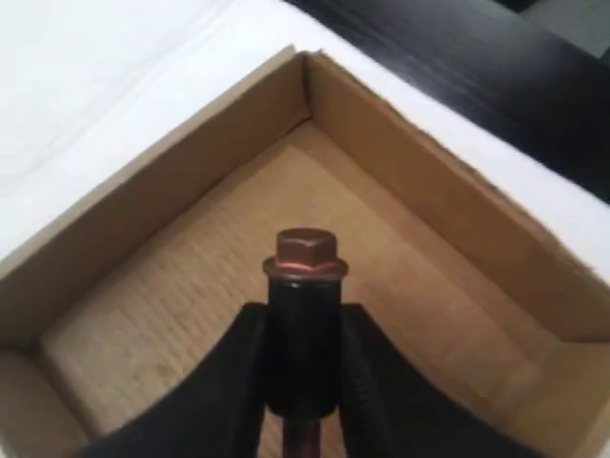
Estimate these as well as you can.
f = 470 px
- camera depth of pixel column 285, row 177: 20.4 centimetres
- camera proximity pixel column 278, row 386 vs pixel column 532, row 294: Pixel column 278, row 386
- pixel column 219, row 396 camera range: 7.5 centimetres
